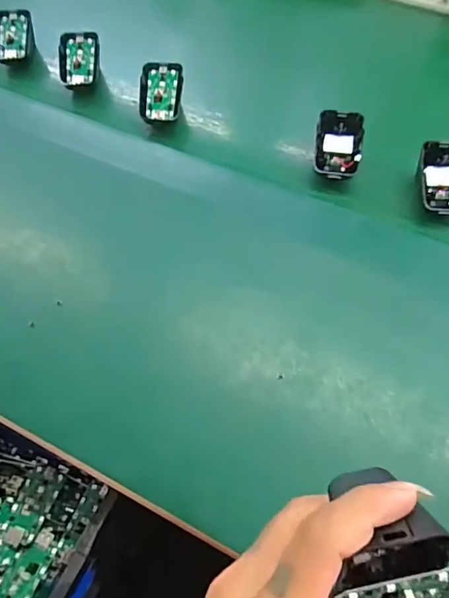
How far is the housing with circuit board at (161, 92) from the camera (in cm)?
49.7
